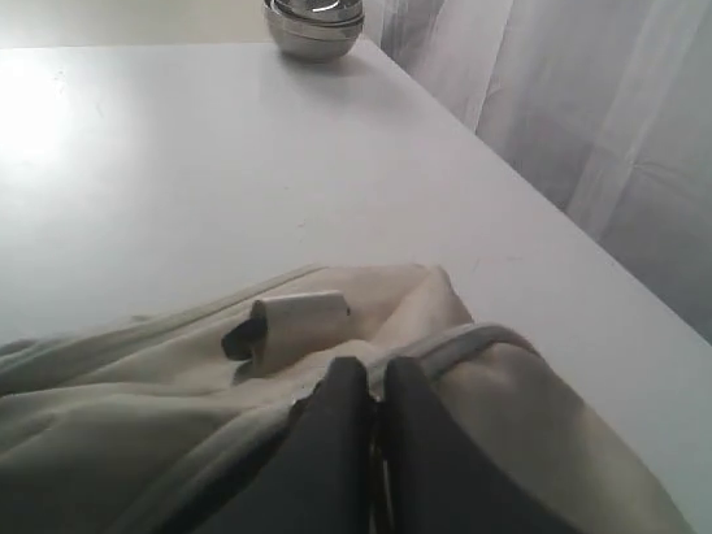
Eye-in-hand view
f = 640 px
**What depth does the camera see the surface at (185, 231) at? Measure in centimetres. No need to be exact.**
About 58 centimetres.

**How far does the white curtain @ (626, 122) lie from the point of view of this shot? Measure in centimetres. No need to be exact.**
About 71 centimetres.

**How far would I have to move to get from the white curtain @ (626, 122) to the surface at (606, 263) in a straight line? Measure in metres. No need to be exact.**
About 0.17 metres.

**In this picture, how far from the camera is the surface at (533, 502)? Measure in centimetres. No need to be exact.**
About 7 centimetres.

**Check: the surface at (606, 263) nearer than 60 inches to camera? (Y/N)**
Y.

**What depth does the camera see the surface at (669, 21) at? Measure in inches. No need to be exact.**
About 25 inches.

